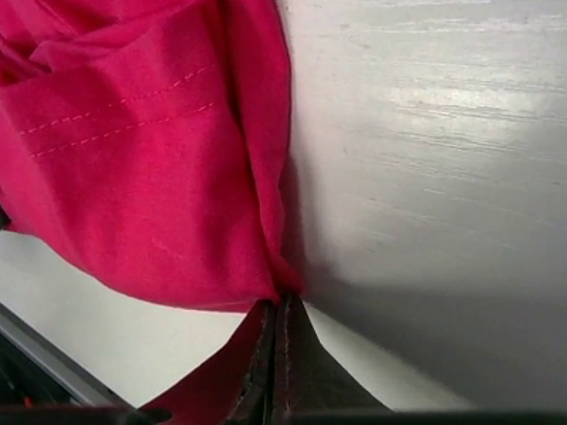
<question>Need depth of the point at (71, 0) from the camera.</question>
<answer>14.7 cm</answer>
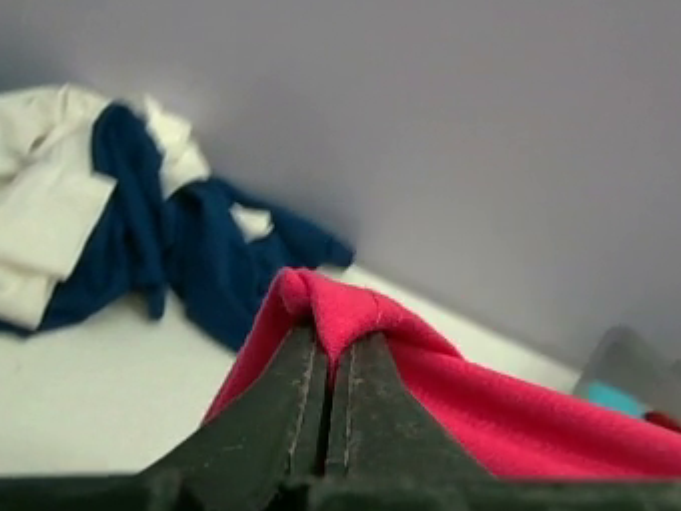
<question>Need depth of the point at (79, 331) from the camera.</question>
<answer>71.3 cm</answer>
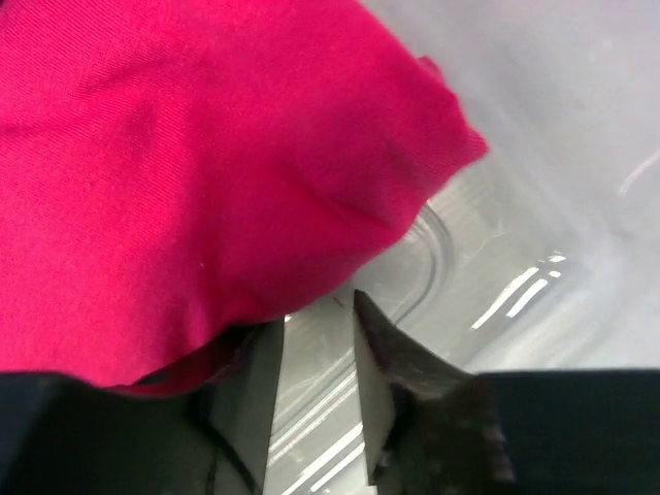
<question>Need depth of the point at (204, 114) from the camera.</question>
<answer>12.6 cm</answer>
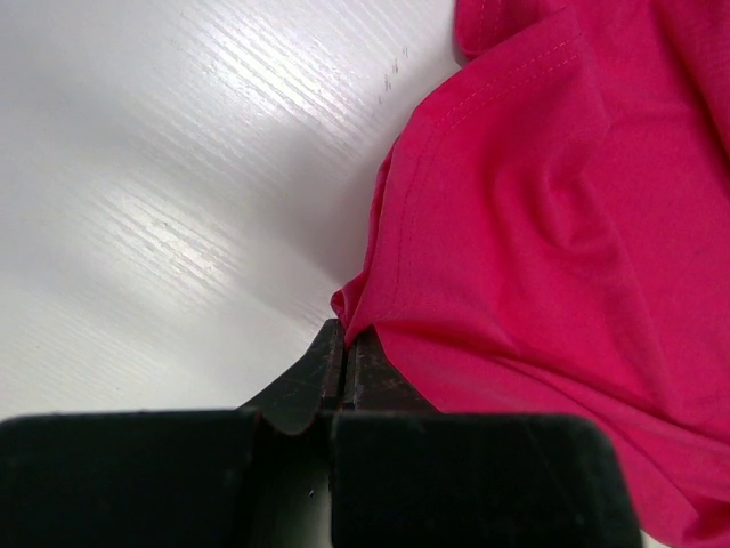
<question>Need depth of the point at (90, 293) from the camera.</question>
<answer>20.5 cm</answer>
